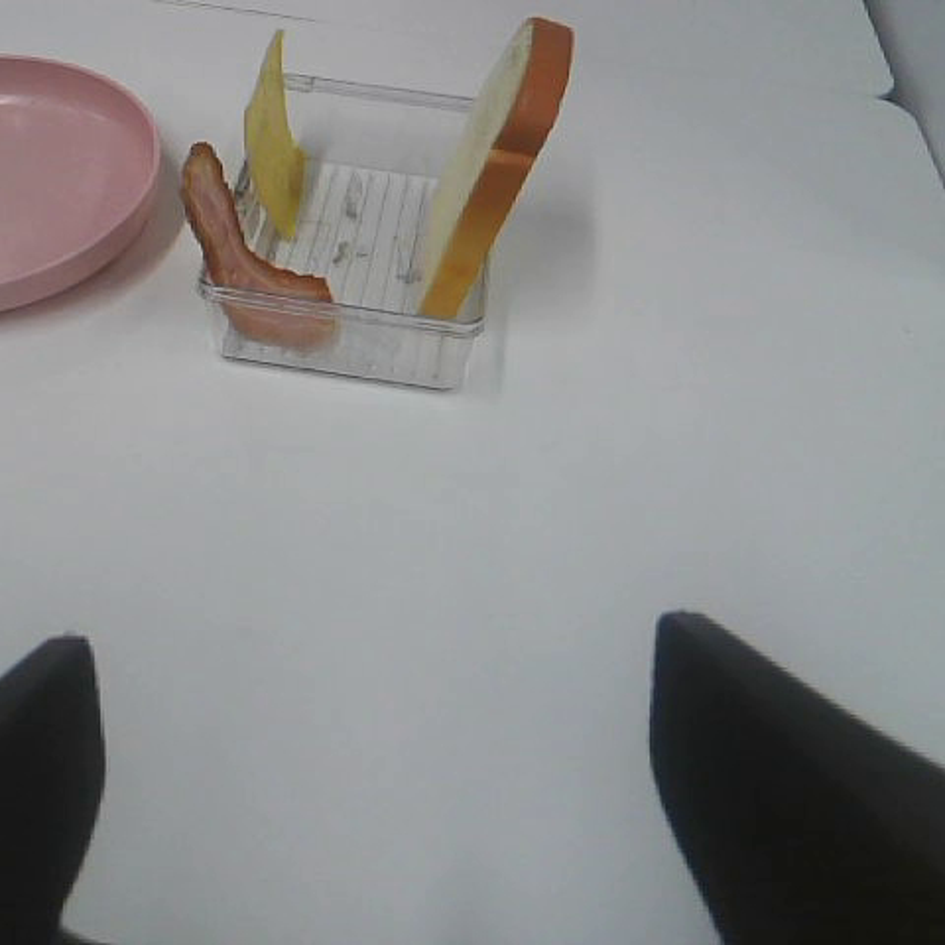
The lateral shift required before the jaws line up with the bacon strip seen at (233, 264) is 5.2 cm left.
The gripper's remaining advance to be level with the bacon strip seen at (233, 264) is 35.1 cm.
